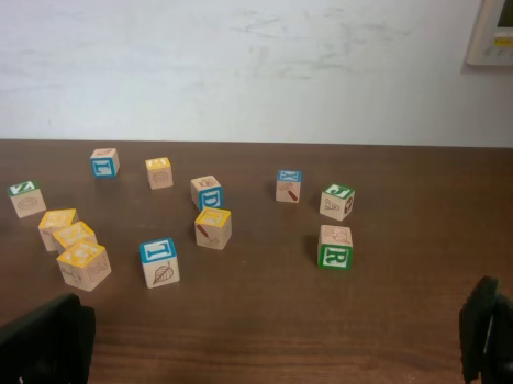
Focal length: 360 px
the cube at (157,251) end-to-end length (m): 0.041
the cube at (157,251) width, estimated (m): 0.028
